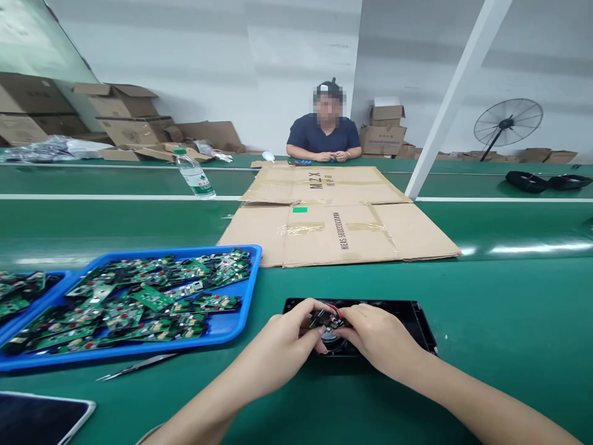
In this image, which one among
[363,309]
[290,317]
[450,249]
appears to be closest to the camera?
[290,317]

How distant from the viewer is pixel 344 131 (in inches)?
53.50

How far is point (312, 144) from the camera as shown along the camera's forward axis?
1335 mm

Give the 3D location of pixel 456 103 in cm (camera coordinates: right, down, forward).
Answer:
(44.5, -44.6, 46.2)

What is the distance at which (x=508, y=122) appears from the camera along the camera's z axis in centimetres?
178.1

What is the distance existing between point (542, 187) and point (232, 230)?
1.473m

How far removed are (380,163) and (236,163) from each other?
1.041m

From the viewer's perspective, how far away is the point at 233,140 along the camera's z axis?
3016mm

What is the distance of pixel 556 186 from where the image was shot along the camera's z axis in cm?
75.5

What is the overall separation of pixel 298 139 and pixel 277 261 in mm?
1215

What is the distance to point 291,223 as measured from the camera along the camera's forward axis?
630mm

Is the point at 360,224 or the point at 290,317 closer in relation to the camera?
the point at 290,317

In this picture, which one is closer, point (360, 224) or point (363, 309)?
point (363, 309)

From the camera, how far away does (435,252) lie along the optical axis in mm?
453

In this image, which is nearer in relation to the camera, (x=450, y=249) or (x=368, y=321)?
(x=368, y=321)

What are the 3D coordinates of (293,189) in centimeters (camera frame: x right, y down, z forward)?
(-0.6, -18.5, 84.4)

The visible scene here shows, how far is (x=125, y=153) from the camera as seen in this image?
1371mm

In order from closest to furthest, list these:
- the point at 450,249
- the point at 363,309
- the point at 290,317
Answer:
the point at 290,317
the point at 363,309
the point at 450,249

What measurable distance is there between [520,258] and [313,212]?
2.098ft

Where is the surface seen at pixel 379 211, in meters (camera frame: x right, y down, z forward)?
(0.294, -0.050, 0.649)

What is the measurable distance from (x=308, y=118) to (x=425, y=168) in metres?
0.976

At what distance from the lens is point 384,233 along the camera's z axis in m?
0.540

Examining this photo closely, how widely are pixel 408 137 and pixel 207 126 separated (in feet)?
9.353
